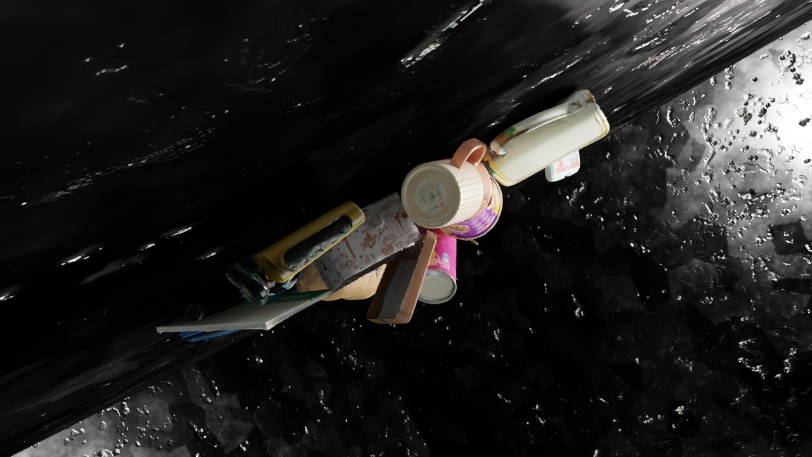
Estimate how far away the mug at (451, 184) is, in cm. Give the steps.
Edge pixels: (405, 212), (486, 169)
Physical size across the view ≈ 11.3 cm
Size in the image = √((486 - 405)² + (212 - 169)²) = 92 px
Focal length ≈ 580 px
Distance from the camera = focal length · physical size / size in the image = 580 · 11.3 / 92 = 71.2 cm
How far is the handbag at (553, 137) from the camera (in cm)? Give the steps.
Edge pixels: (487, 168), (600, 109)
Physical size across the view ≈ 16.7 cm
Size in the image = √((600 - 487)² + (168 - 109)²) = 127 px
Distance from the camera = focal length · physical size / size in the image = 580 · 16.7 / 127 = 76.3 cm
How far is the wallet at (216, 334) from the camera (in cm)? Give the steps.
Edge pixels: (180, 336), (276, 295)
Physical size across the view ≈ 17.3 cm
Size in the image = √((276 - 180)² + (336 - 295)²) = 104 px
Distance from the camera = focal length · physical size / size in the image = 580 · 17.3 / 104 = 96.5 cm
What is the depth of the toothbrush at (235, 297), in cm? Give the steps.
Edge pixels: (186, 317), (274, 283)
Physical size across the view ≈ 14.3 cm
Size in the image = √((274 - 186)² + (317 - 283)²) = 94 px
Distance from the camera = focal length · physical size / size in the image = 580 · 14.3 / 94 = 88.2 cm
